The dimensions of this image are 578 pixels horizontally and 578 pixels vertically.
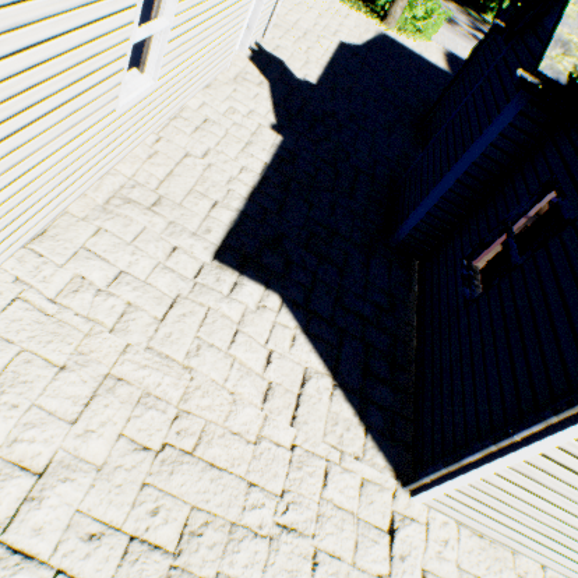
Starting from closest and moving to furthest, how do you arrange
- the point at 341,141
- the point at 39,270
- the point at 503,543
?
1. the point at 39,270
2. the point at 503,543
3. the point at 341,141

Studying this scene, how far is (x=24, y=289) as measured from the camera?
4236 mm

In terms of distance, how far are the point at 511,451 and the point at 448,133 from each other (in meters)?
5.62

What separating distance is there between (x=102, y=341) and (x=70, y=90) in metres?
2.33

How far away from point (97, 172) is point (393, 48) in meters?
14.1

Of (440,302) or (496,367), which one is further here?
(440,302)

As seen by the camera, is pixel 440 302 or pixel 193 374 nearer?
pixel 193 374

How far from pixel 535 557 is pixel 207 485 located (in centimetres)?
370

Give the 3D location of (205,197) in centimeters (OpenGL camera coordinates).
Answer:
(-120, 132, -631)

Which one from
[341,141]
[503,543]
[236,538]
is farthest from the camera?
[341,141]

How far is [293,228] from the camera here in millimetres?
6803

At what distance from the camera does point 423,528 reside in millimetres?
4700

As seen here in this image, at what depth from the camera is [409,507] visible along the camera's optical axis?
4.77 m

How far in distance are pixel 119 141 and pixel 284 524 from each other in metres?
4.76

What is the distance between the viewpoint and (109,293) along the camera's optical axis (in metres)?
4.65

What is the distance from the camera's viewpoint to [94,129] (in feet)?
15.3

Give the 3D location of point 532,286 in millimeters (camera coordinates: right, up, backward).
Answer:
(2485, 30, -4741)

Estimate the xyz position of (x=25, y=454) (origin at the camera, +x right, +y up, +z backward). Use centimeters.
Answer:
(-208, -130, -344)

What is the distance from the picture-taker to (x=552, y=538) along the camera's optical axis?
15.4 ft

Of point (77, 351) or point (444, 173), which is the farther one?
point (444, 173)

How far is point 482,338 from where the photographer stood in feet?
16.7

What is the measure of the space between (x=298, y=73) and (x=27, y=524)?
10401 millimetres

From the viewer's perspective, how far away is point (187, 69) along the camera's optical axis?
668cm
